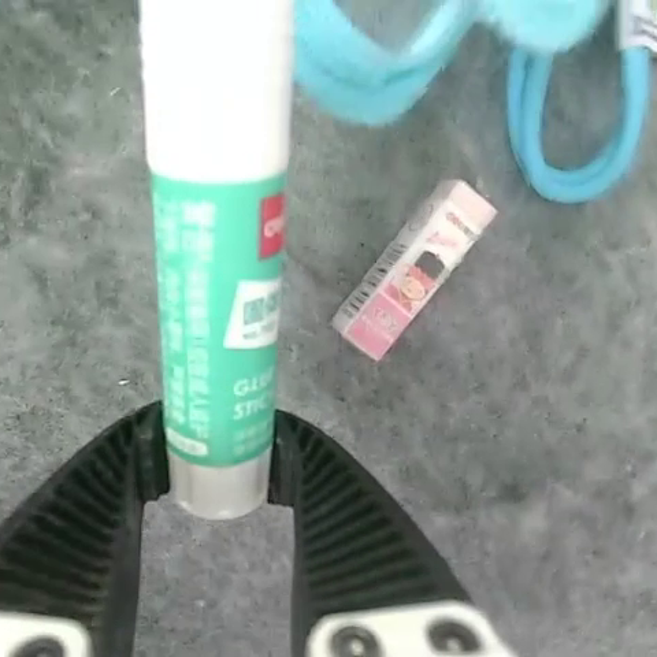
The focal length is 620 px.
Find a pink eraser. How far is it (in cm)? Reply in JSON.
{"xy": [414, 271], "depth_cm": 18.8}
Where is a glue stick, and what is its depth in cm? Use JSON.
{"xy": [216, 247], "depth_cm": 9.0}
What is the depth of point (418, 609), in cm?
7.6
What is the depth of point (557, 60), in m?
0.197
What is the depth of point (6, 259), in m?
0.186
